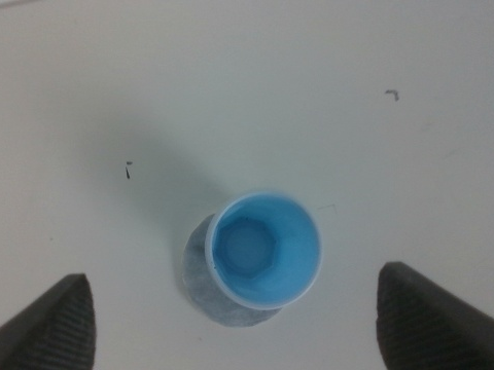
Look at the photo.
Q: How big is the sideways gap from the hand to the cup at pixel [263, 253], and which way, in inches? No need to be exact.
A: right: 1 in
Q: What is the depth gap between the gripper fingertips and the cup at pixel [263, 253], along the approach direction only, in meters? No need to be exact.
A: approx. 0.21 m
